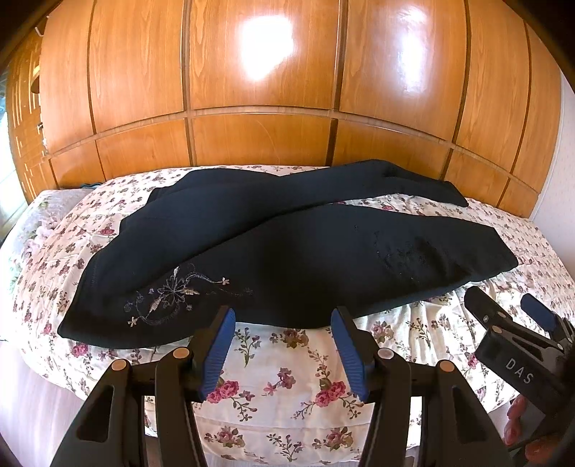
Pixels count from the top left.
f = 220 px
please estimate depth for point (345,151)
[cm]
Approximately 52.5 cm.
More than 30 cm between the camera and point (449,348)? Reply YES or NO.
NO.
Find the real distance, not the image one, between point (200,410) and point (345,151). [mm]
Approximately 601 mm.
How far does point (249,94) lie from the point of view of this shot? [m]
Approximately 0.435 m.
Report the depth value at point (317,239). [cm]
Approximately 29.5 cm.
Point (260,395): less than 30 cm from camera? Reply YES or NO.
YES.
